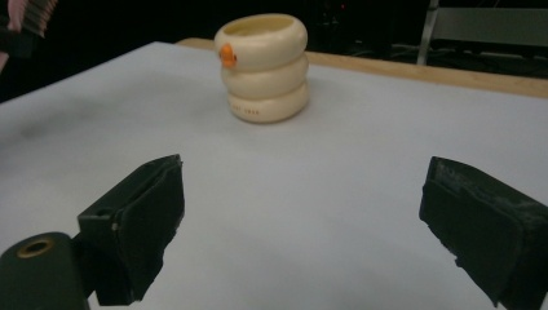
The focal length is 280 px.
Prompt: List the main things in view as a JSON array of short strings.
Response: ["cream ringed cup with an orange bump", "white tabletop", "two dark gripper jaws", "grey metal bar in the background"]

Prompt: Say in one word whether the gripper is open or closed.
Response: Open

Prompt: What depth would a depth sensor at the camera report for the cup located at (263, 69)?
Response: 28.5 centimeters

Prompt: Which object has the greater depth, pixel (356, 288) or pixel (451, 57)?
Response: pixel (451, 57)

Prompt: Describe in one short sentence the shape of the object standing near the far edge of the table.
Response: It is a round, hollow cylinder that looks like three puffy rings stacked up.

